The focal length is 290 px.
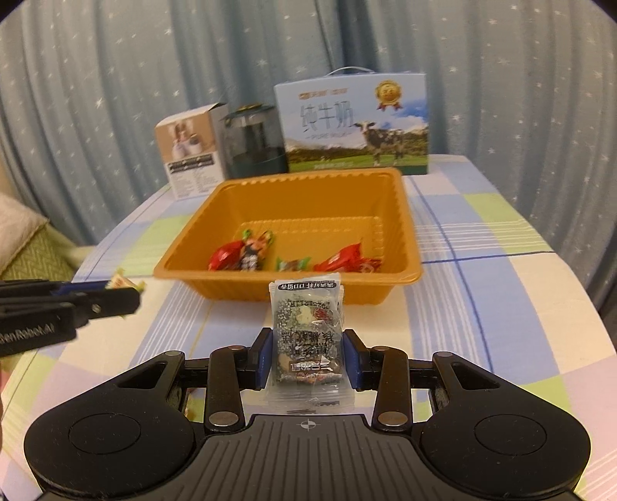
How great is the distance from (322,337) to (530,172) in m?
0.919

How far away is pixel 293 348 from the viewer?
132mm

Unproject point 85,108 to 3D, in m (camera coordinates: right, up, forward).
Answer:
(-0.745, 0.531, 0.632)

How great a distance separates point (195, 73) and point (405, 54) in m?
0.542

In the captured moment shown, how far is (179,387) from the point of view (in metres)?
0.077

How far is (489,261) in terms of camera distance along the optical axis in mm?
306

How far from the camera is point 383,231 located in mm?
366

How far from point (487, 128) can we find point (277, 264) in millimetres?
683

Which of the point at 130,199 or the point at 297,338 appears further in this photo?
the point at 130,199

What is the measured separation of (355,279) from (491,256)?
20.8 cm

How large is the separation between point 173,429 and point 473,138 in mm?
830

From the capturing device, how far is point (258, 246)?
14.00 inches

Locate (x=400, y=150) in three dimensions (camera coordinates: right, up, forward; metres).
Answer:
(0.174, 0.219, 0.494)

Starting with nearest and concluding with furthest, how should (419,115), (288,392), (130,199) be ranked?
(288,392) → (419,115) → (130,199)

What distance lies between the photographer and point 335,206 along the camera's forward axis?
1.329 ft

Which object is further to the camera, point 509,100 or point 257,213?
point 509,100

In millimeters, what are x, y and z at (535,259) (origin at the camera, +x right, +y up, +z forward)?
(296, 10, 291)

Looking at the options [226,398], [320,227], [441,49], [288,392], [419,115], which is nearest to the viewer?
[226,398]

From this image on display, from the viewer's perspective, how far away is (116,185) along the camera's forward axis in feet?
2.726

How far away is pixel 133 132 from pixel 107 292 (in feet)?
2.772

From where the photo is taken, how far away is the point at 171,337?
0.958 ft

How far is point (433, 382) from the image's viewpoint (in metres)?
0.080

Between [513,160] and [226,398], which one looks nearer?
[226,398]
